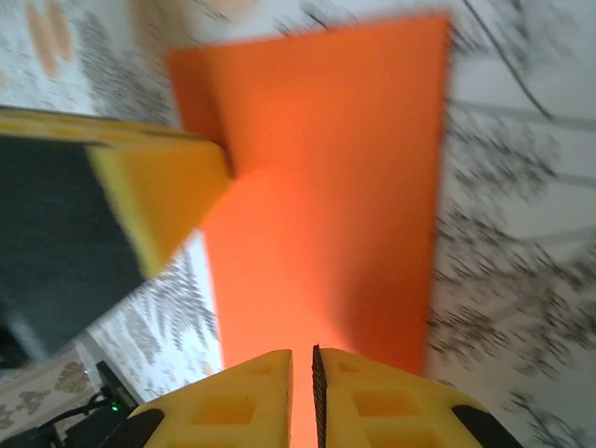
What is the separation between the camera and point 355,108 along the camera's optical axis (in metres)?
0.076

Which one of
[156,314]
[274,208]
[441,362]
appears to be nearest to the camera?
[441,362]

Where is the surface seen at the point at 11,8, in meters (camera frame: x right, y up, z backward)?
(-0.179, 0.135, -0.234)

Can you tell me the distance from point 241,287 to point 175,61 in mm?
80

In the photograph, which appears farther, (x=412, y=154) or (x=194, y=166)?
(x=194, y=166)

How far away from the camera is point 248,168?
0.110 meters

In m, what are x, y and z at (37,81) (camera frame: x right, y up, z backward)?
(-0.176, 0.096, -0.252)

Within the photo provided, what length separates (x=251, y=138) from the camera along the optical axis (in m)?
0.104

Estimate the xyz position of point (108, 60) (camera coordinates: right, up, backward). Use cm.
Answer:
(-7.9, 6.9, -15.6)

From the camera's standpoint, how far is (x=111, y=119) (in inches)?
4.69

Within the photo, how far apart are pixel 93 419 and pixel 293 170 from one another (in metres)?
0.459

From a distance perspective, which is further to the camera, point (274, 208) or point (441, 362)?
point (274, 208)

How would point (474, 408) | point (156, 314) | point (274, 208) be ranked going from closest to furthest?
point (474, 408) → point (274, 208) → point (156, 314)

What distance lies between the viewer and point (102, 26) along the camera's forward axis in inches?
5.90

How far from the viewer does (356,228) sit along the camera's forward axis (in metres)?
0.087

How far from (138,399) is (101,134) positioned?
0.394 meters

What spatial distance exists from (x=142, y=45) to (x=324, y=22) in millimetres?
86

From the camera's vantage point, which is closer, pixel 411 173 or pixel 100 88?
pixel 411 173

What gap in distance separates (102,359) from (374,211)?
1.763 ft

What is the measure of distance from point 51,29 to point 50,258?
0.571 ft

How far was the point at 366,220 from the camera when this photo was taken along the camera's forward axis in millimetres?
84

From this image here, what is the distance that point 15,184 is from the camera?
7.5 centimetres

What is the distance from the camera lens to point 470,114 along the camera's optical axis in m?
0.061
